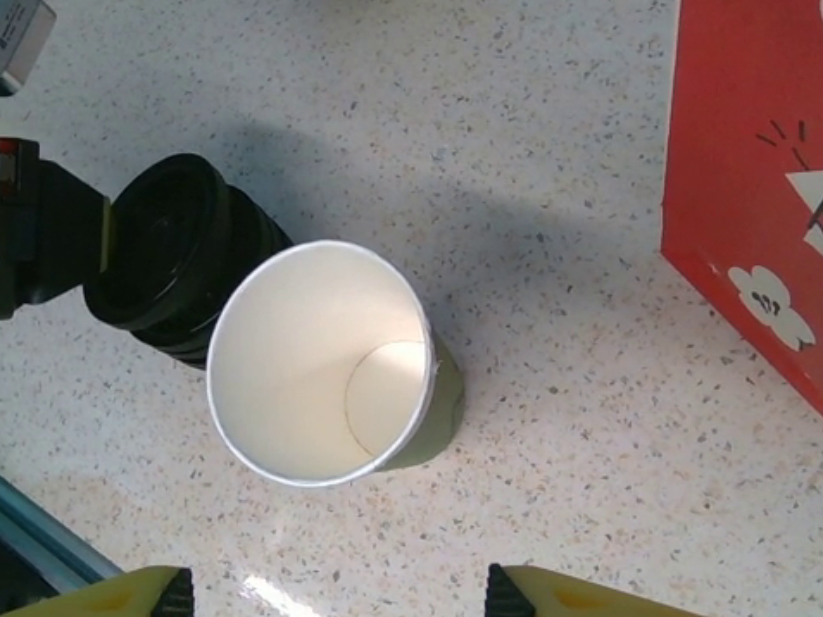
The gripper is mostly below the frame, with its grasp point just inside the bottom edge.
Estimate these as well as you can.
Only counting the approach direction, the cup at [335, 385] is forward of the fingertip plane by 22.6 centimetres.
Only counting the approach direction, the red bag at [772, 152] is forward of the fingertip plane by 10.1 centimetres.
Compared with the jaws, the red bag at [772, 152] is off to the right.
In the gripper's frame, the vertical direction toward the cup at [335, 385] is down.
